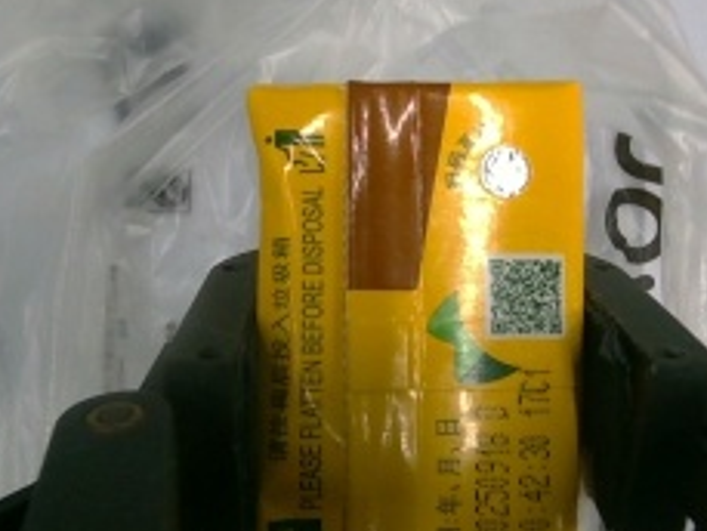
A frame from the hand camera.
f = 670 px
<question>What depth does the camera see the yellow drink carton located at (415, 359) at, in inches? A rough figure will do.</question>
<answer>It's 3 inches away.</answer>
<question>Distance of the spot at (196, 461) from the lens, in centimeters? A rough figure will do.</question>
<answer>Depth: 7 centimeters.</answer>
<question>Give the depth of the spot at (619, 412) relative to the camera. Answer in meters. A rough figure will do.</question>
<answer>Around 0.07 meters.</answer>
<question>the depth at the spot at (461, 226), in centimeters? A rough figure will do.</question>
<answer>Maybe 7 centimeters.</answer>
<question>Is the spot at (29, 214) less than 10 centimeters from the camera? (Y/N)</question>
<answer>N</answer>
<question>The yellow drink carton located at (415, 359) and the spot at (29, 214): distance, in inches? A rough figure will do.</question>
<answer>I'd say 7 inches.</answer>
